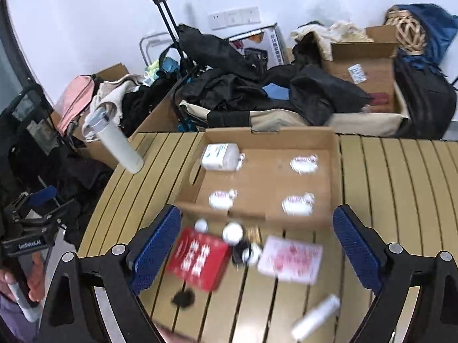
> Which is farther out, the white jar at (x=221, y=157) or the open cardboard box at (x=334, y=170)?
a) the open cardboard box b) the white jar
b
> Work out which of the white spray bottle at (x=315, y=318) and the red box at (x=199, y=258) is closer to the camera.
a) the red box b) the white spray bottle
b
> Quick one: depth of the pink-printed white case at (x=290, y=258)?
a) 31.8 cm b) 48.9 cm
a
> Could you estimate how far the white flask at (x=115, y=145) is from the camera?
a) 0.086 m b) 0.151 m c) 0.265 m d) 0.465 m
d
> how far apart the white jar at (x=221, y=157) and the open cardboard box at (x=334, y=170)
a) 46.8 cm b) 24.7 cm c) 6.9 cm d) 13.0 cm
b
